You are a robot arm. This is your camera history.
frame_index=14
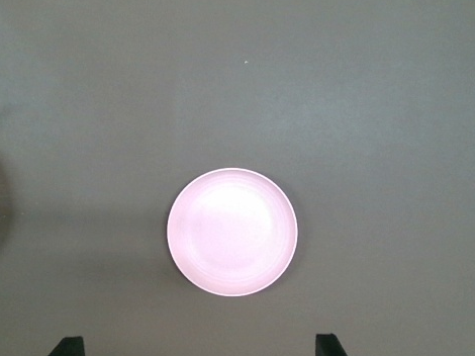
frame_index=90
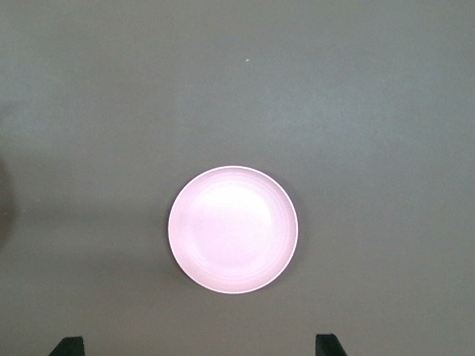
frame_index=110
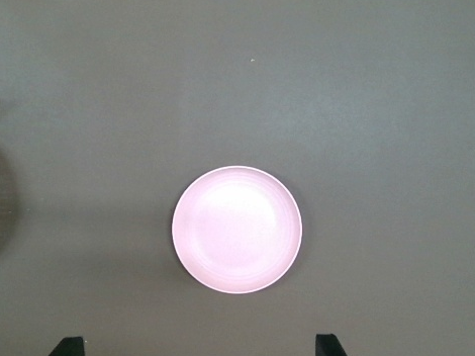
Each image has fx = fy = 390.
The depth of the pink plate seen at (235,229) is 60.7 cm.
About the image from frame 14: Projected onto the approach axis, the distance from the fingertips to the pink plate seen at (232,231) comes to 43.8 cm.
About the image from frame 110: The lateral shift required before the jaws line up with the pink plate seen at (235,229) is 2.9 cm to the right.
